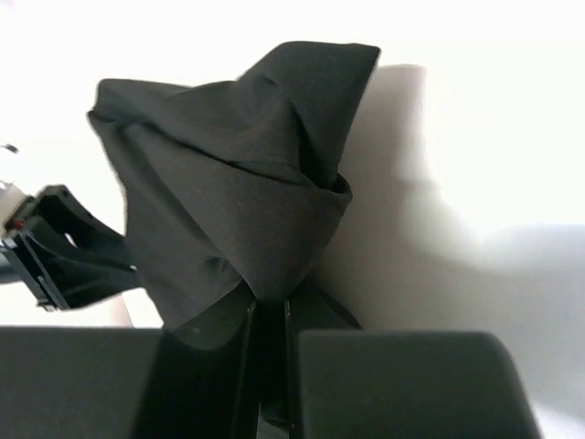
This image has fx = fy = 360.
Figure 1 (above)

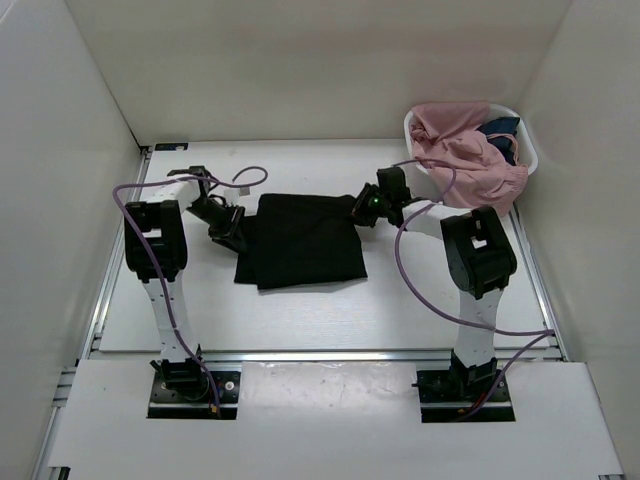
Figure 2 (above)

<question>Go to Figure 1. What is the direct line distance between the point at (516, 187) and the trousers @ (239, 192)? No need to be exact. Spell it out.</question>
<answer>Eight centimetres</answer>
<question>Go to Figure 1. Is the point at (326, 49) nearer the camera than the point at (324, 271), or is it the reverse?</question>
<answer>The point at (326, 49)</answer>
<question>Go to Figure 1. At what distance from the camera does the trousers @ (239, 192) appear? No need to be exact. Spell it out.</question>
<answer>Eleven centimetres</answer>
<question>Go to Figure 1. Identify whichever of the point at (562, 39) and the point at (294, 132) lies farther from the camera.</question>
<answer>The point at (294, 132)</answer>
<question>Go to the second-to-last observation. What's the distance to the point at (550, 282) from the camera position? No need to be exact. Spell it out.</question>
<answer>Eleven centimetres</answer>
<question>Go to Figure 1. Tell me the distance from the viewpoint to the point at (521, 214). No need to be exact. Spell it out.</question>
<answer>Eleven centimetres</answer>
